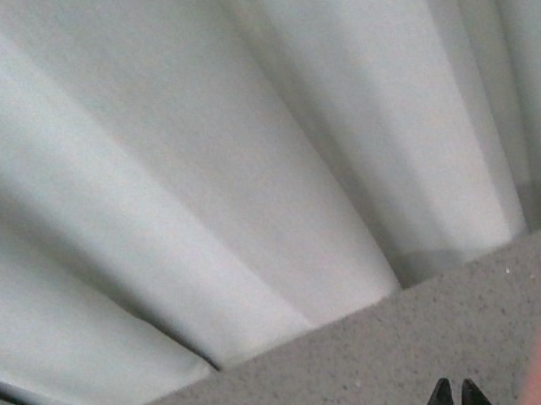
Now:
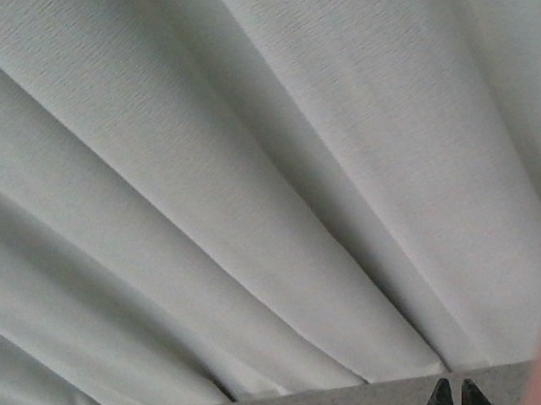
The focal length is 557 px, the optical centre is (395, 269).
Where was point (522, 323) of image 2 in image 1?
[101, 376]
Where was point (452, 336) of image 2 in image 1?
[53, 401]
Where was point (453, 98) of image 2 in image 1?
out of view
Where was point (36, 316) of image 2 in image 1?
out of view
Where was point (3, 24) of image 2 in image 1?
out of view
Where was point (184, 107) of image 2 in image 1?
out of view
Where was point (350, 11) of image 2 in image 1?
out of view
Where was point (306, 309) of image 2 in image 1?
out of view
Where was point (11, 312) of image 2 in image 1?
out of view
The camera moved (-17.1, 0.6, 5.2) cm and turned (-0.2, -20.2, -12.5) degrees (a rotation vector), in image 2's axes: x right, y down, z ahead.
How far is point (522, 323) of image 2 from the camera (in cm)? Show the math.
Same point in image 1: (101, 376)
Lens distortion: small
With the camera's turn undone = (101, 376) rotated by (0.2, 20.2, 12.5) degrees = (306, 323)
Shift in x = 306 − 522 = -216 px
Pixels from centre = 306 − 395 = -89 px
Depth = (focal length × move right − pixels from centre × move ahead) ÷ shift = (557 × (-17.1) − (-89) × 5.2) ÷ (-216) = (-9524.7 − (-462.8)) ÷ (-216) = -9061.9 ÷ (-216) = 42.0 cm
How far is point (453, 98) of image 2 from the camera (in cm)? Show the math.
Same point in image 1: out of view, so can't triangulate
Estimated depth ≈ 27.2 cm
